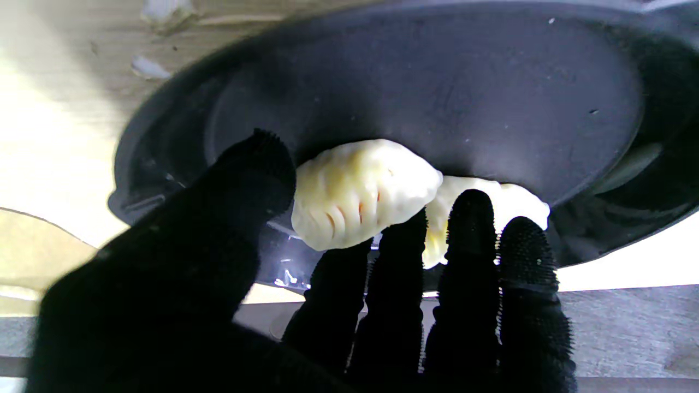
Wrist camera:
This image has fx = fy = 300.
Where in the image do you see a pale pleated dumpling, and how far from the camera (in centimetres)? Answer in JSON. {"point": [360, 191], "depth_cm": 11.0}
Find how much deeper the spot at pixel (656, 320) is than the spot at pixel (77, 73) in this image. Report lengths in centimetres. Answer in JSON. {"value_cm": 33.4}
